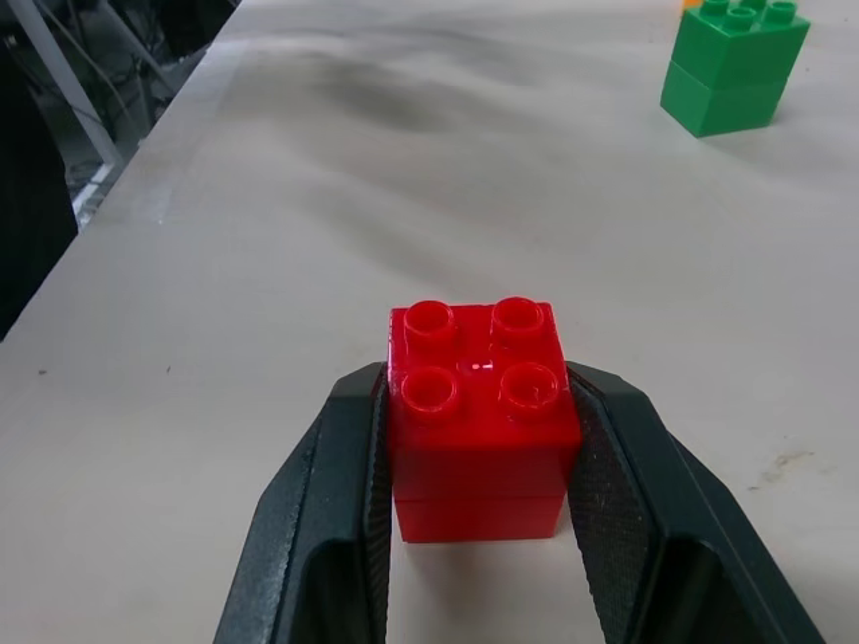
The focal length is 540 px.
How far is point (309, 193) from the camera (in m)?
0.187
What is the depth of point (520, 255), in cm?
15.9
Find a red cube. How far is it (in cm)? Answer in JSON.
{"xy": [478, 417], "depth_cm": 8.0}
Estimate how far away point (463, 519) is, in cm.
9.4
